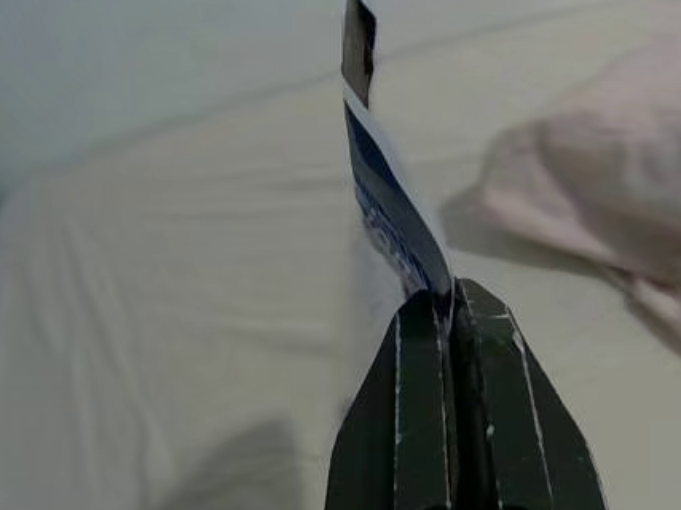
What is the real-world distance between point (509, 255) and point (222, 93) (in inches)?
18.73

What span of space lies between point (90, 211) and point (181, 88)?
0.647 ft

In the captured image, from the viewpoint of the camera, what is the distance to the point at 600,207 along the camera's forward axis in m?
0.547

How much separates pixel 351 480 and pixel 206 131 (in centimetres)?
84.3

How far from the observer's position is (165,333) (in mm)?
641

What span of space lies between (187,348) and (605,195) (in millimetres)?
402

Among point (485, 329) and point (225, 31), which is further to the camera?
point (225, 31)

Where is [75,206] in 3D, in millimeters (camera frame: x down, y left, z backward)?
(-59, 320, -819)

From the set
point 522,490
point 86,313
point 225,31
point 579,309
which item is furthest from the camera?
point 225,31

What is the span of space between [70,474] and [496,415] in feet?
1.833

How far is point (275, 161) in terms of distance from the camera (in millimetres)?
807

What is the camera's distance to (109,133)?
87.5cm

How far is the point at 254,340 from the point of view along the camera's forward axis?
2.004ft

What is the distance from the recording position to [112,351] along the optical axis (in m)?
0.636

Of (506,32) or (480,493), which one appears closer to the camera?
(480,493)

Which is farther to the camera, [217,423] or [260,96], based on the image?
[260,96]

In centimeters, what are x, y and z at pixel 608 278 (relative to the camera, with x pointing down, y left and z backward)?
(2.1, -23.8, -56.0)

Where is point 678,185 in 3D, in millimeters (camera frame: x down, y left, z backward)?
(-55, -268, -491)

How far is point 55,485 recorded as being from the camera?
54.8cm

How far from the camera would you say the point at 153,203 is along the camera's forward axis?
797 mm

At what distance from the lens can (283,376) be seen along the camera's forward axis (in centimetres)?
57.6

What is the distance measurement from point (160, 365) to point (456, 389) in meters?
0.567

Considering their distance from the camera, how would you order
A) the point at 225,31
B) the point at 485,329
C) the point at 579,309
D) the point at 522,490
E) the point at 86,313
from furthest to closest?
the point at 225,31 > the point at 86,313 > the point at 579,309 > the point at 485,329 > the point at 522,490
